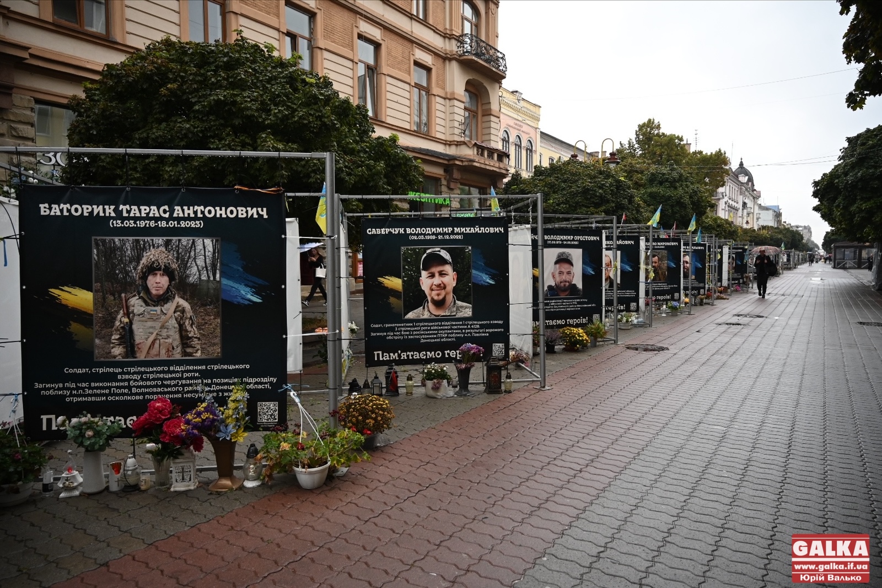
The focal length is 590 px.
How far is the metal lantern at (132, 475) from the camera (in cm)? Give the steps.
Opposite edges: (132, 454), (130, 492)
Actual size ≈ 37.2 cm
Size in the image = sqrt((132 - 130)^2 + (492 - 454)^2) = 38 px
Distance from the camera = focal length * actual size / size in the image = 590 * 37.2 / 38 = 577.6 cm
